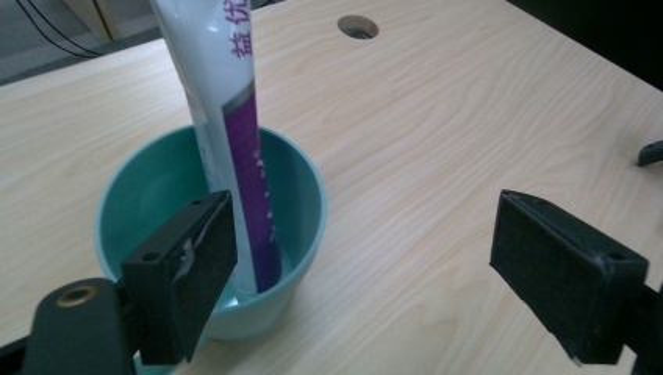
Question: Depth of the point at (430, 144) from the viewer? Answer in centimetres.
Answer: 30.9

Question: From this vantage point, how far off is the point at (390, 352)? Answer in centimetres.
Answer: 20.8

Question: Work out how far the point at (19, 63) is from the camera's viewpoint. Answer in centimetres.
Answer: 117.5

